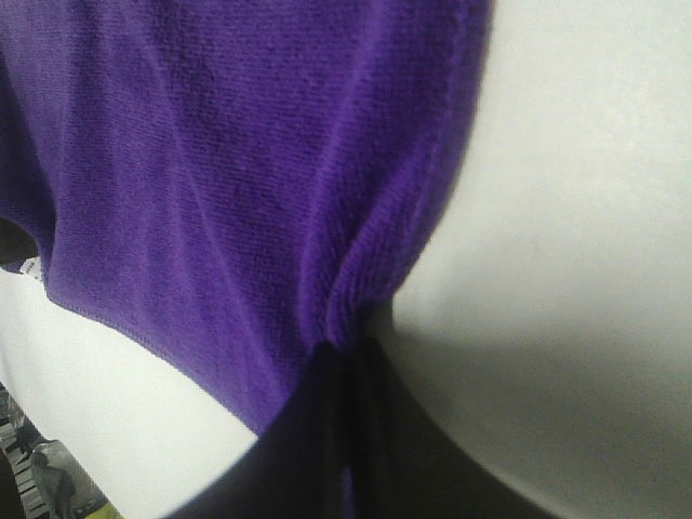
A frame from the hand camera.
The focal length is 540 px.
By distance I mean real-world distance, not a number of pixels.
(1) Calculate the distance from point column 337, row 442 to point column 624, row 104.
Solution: 6.5cm
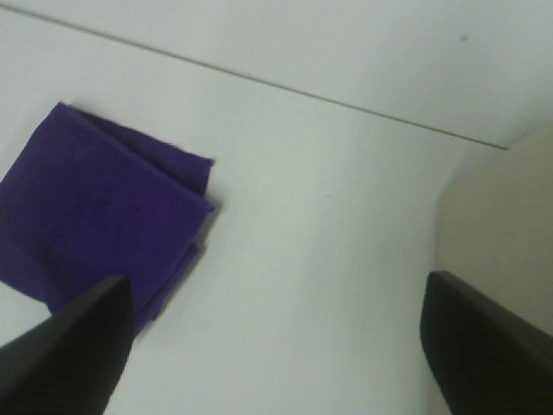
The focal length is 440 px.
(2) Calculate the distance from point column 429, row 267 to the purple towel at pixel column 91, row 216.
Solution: 28.9cm
